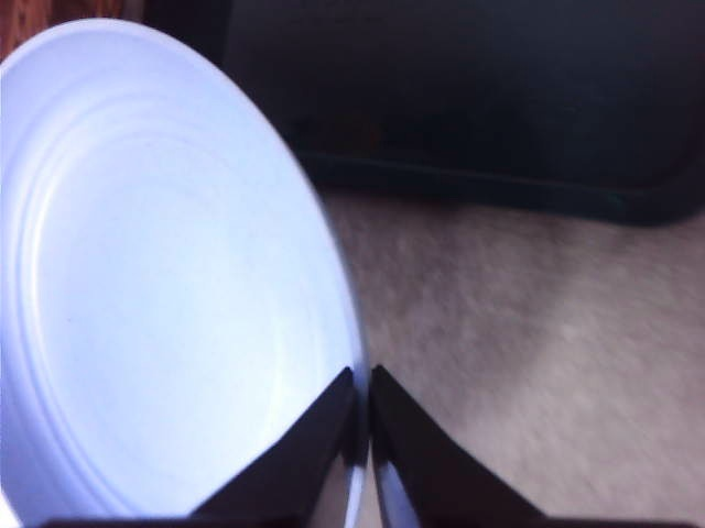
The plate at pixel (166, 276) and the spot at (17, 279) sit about seven centimetres from each other.
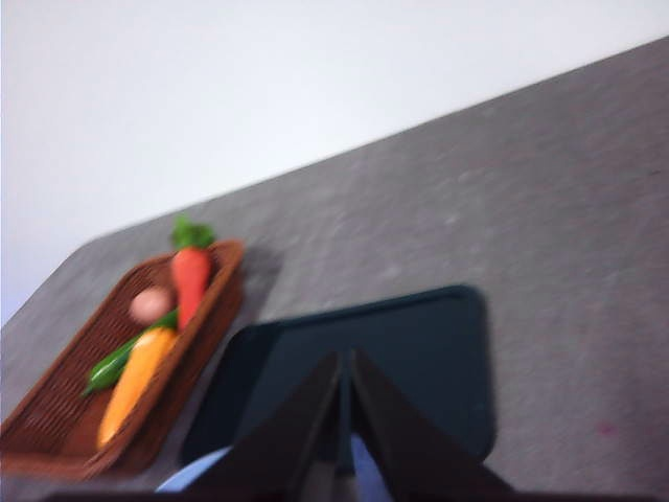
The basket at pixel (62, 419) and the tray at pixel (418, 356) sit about forty centimetres from each other.
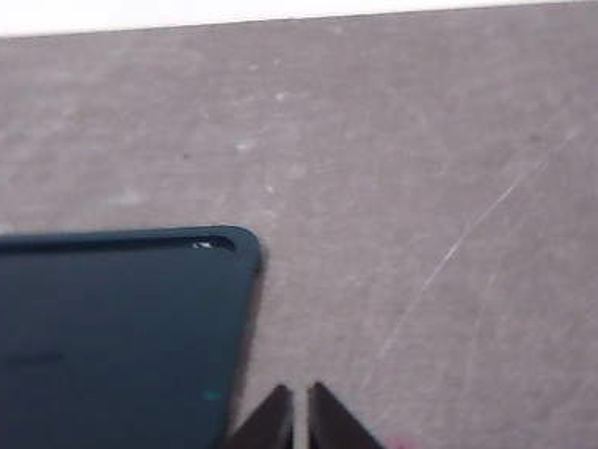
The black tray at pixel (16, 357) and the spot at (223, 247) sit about eleven centimetres from each other.
